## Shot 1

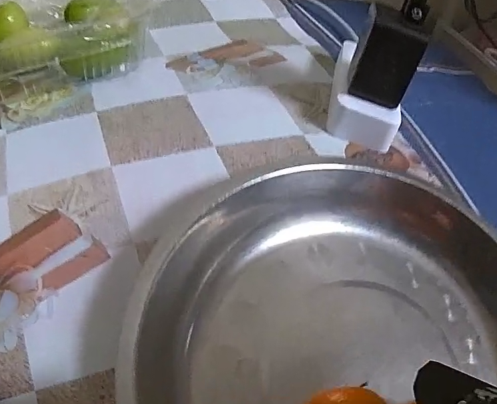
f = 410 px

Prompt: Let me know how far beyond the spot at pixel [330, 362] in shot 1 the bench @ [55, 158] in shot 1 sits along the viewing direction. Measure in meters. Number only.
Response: 0.060

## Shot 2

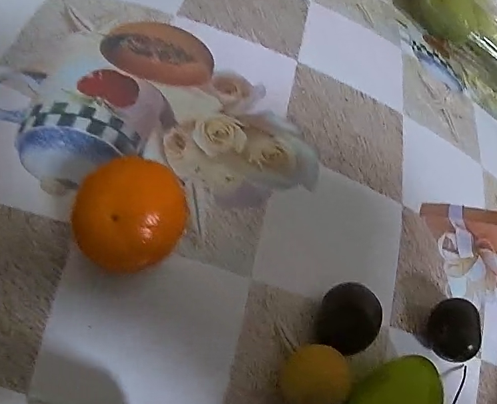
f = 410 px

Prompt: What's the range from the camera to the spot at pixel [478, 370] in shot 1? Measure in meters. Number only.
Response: 0.194

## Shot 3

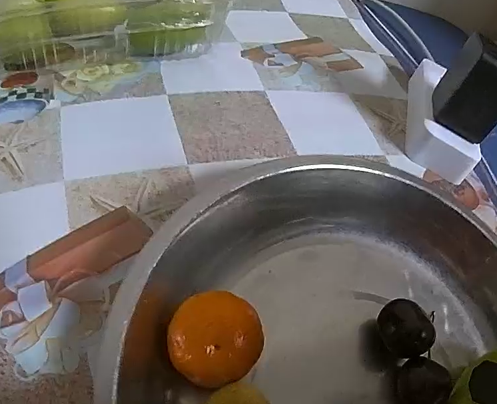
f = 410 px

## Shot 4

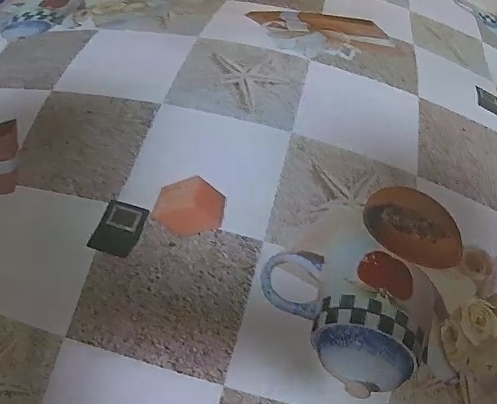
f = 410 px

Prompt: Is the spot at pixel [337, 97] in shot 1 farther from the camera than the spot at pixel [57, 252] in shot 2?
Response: Yes.

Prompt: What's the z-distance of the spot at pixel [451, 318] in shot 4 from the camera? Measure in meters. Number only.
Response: 0.163

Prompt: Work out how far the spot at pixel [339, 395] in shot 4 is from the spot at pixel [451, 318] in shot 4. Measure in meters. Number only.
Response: 0.065

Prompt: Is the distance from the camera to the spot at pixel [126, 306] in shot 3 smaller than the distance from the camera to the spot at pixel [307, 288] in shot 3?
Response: Yes.

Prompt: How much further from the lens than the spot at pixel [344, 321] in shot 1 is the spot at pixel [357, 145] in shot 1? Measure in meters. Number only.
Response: 0.095

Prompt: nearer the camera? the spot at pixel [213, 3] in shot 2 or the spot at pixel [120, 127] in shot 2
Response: spot at pixel [120, 127] in shot 2

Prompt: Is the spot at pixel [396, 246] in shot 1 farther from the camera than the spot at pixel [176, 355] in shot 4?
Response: Yes.

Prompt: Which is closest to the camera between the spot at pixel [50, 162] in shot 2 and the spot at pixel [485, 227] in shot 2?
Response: spot at pixel [50, 162] in shot 2

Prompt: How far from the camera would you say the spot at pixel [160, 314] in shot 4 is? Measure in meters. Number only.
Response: 0.154

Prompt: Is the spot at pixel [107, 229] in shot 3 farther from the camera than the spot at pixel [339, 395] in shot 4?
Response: Yes.

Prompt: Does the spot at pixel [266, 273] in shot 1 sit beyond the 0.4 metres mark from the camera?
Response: No.

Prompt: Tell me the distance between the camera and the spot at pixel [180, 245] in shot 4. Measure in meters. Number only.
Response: 0.169

